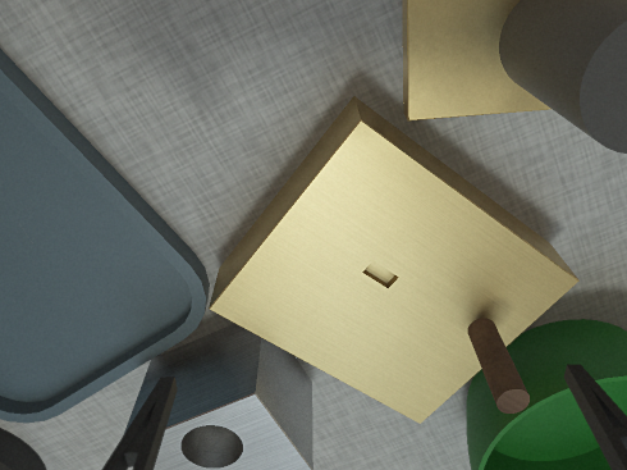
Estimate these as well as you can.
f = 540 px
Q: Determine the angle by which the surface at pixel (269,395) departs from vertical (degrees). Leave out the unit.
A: 0
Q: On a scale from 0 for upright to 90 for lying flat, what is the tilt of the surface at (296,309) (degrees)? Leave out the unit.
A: 90
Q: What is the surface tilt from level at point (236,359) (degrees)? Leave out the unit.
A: 90
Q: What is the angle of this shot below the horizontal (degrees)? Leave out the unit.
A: 60
